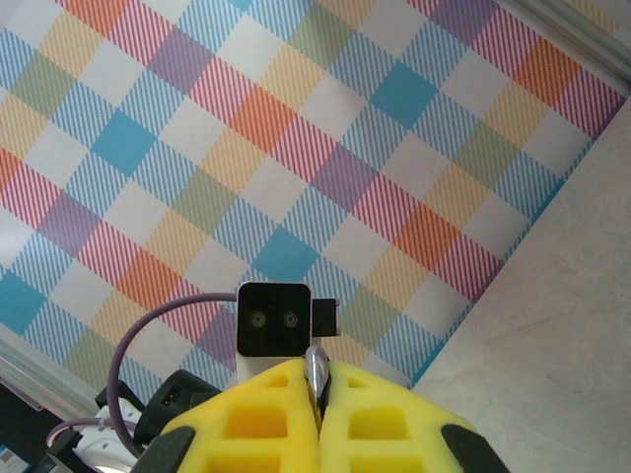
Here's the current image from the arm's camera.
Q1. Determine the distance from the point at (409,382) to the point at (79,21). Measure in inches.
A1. 33.8 inches

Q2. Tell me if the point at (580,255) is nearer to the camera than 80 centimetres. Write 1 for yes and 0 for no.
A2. 1

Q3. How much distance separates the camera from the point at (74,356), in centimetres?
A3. 69.0 centimetres, roughly.

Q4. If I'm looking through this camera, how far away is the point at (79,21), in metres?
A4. 0.671 metres or so.

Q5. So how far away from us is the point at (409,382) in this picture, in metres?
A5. Roughly 0.679 metres from the viewpoint.

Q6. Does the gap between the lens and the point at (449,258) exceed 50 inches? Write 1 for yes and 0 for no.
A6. 0

